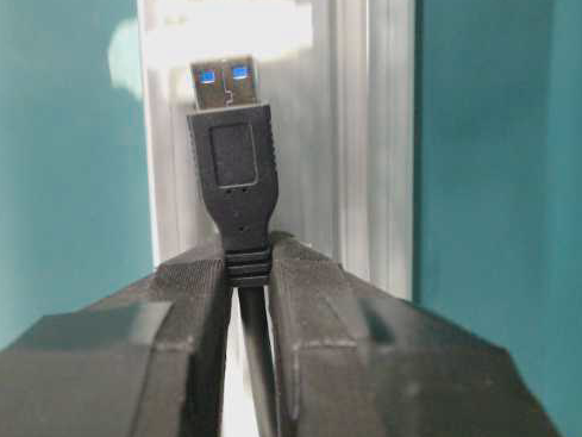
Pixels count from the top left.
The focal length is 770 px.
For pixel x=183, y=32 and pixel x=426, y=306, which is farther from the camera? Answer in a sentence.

Pixel x=426, y=306 is further.

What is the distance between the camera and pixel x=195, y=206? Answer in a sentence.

It's roughly 0.189 metres from the lens.

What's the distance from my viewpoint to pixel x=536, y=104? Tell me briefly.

Around 0.201 metres.

